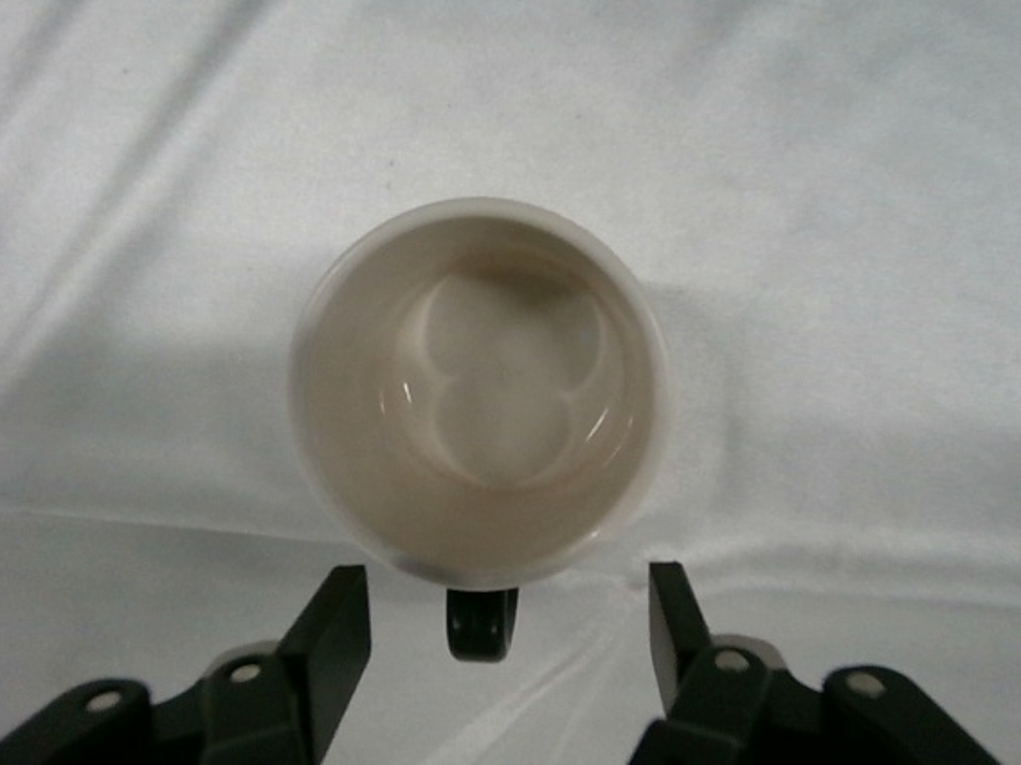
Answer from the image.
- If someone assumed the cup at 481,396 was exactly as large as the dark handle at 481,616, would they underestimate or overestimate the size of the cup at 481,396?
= underestimate
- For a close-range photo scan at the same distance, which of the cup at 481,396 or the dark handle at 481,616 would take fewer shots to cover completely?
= the dark handle
